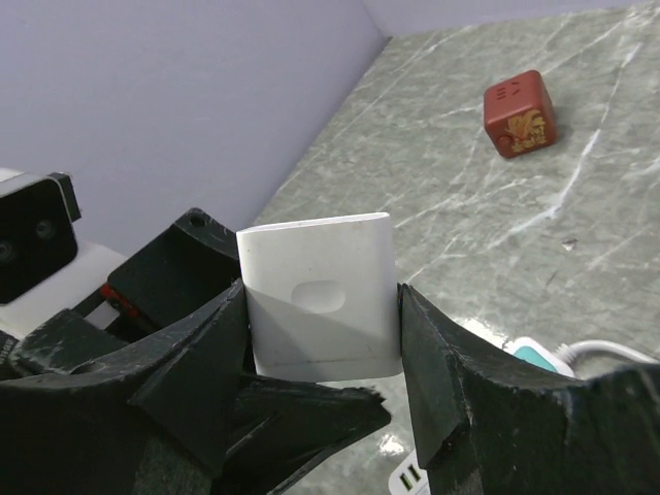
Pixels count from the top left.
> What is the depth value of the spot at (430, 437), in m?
Its depth is about 0.094 metres.
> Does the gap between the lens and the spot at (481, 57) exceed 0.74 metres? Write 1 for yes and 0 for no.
0
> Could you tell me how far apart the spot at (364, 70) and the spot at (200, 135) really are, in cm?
Roughly 35.2 centimetres in a straight line.
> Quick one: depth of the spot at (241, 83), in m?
Roughly 0.698 metres.
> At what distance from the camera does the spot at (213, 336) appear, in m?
About 0.105 metres.
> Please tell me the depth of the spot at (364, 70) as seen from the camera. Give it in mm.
Around 810 millimetres.
